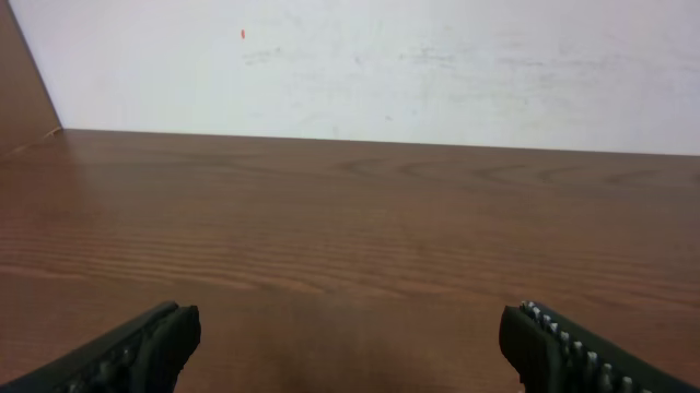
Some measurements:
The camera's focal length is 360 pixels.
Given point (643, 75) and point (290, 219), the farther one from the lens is point (643, 75).
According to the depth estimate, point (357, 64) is 55.3cm from the camera.
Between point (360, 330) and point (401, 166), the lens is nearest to point (360, 330).
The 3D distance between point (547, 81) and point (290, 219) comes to 45.2cm.
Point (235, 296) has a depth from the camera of 31.6cm.
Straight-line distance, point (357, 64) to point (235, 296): 39.5cm.
